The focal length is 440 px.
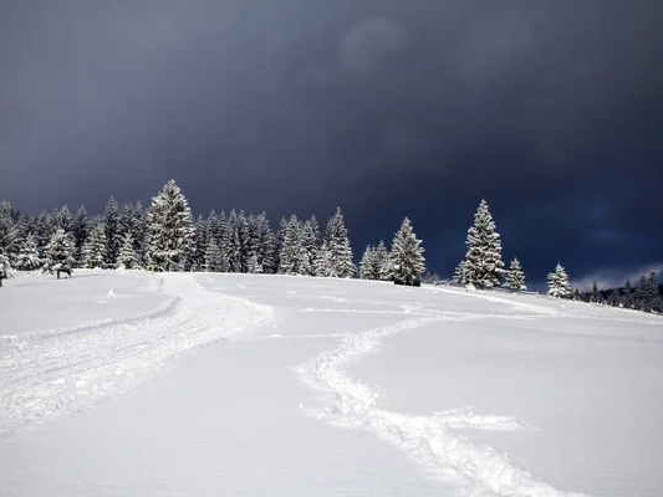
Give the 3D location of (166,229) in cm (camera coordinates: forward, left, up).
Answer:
(6072, 2277, 264)

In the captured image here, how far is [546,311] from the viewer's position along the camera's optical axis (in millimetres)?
33959

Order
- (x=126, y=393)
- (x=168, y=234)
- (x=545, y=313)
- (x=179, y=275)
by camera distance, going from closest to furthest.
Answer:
(x=126, y=393) → (x=545, y=313) → (x=179, y=275) → (x=168, y=234)

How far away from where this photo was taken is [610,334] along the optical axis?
1981cm

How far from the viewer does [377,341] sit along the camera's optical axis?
15119 millimetres

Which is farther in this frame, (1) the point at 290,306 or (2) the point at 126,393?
(1) the point at 290,306

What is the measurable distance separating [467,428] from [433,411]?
0.77 m

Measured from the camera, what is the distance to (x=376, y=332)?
17283 millimetres

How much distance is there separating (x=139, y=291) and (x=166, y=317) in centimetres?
1425

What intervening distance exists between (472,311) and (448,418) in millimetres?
24675

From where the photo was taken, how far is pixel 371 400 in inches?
306

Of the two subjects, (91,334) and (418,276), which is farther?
(418,276)

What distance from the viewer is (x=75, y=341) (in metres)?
13.1

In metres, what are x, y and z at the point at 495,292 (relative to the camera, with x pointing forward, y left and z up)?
(47.93, -17.82, -4.80)

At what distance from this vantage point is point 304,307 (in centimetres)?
2612

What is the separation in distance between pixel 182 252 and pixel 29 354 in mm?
52608

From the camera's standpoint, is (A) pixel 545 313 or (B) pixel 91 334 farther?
(A) pixel 545 313

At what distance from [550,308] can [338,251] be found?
43.6 meters

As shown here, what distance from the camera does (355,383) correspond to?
9.07 meters

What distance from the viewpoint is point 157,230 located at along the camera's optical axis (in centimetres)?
6225

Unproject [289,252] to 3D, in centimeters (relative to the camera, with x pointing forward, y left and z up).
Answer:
(7955, 762, -80)

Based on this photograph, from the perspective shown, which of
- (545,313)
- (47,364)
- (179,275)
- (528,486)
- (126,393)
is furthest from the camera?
(179,275)

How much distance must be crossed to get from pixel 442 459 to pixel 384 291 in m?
36.4
